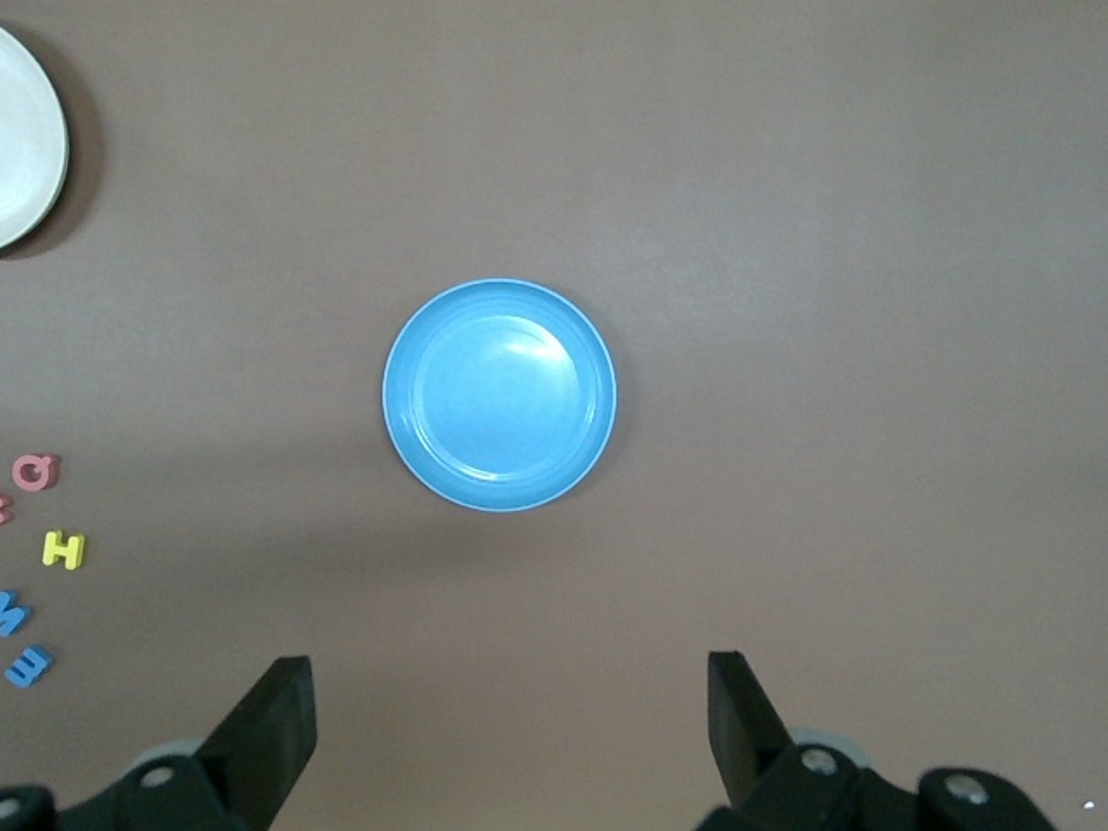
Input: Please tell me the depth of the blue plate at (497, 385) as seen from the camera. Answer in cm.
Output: 58.2 cm, roughly.
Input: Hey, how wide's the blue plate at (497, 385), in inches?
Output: Around 7.7 in across.
